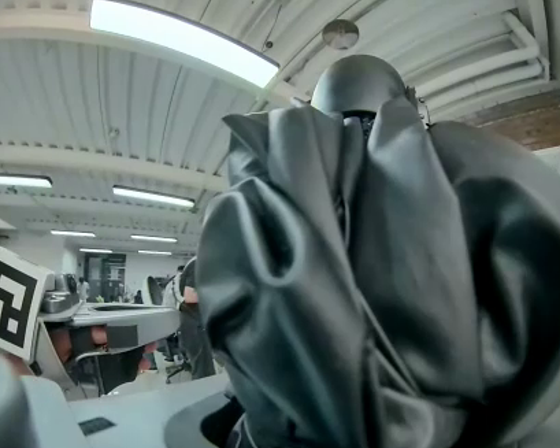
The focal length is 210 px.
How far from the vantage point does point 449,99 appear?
41.51 inches

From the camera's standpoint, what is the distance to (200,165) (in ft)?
9.872

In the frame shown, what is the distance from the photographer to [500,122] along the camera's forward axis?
914 millimetres

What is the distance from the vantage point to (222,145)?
8.605 ft

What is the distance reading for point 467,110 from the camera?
1133 mm

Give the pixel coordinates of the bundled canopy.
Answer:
(381, 289)

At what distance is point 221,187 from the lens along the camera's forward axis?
3354 mm

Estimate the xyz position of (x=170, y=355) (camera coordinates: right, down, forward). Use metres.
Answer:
(-1.528, 1.589, 2.346)

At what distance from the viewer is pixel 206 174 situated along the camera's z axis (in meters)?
3.246

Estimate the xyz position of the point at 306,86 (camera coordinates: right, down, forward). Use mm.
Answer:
(163, -1188, 1708)

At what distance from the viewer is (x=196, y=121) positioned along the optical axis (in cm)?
220.6
